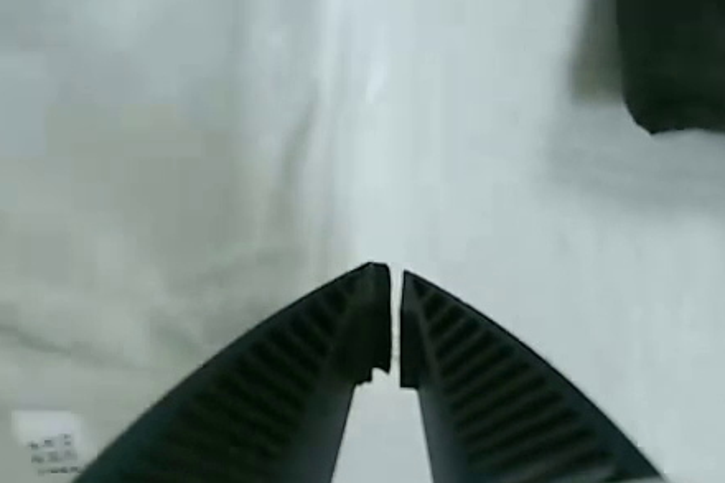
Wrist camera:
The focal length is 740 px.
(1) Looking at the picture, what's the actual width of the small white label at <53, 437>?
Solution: 14 millimeters
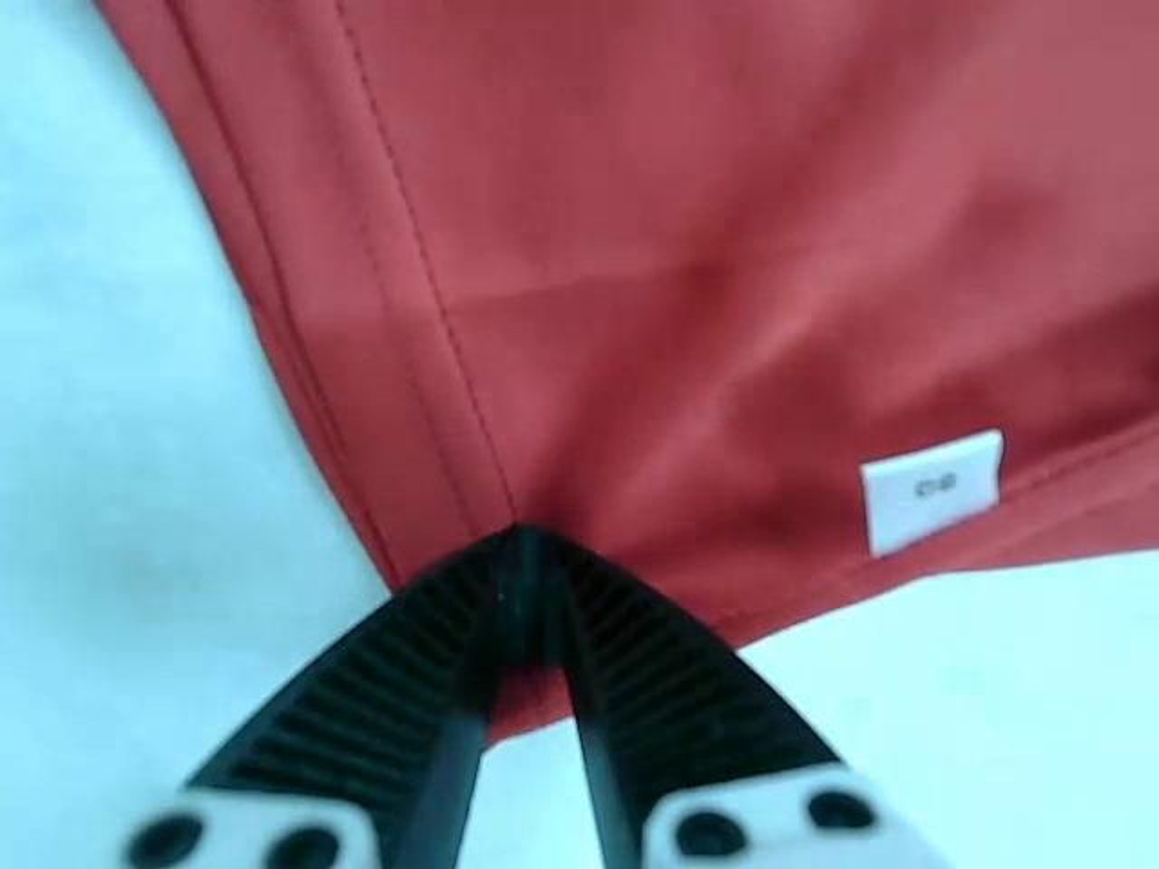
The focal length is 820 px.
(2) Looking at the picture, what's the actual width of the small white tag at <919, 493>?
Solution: 14 millimeters
